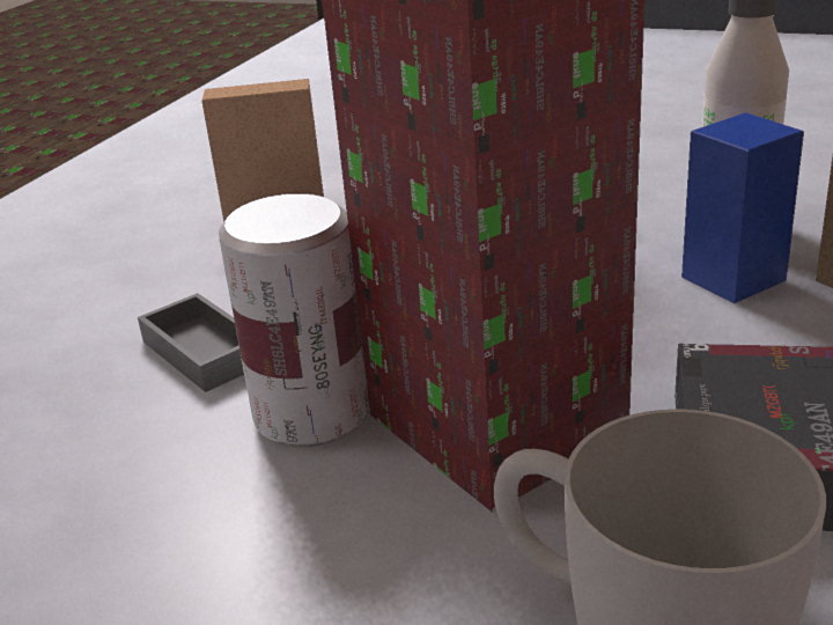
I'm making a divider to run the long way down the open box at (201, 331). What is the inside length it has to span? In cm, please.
7.5 centimeters.

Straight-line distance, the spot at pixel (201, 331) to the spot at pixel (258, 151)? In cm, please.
17.5 centimeters.

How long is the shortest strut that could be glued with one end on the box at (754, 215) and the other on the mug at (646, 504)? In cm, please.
24.8 centimeters.

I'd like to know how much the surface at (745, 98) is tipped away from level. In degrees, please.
90°.

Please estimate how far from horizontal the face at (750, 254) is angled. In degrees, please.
90°.

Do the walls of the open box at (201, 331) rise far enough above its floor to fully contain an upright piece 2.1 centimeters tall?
No.

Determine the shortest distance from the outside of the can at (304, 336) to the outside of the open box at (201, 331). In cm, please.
3.2 centimeters.

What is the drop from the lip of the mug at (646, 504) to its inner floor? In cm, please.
8.2 centimeters.

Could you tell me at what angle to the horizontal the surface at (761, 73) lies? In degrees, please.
68°.

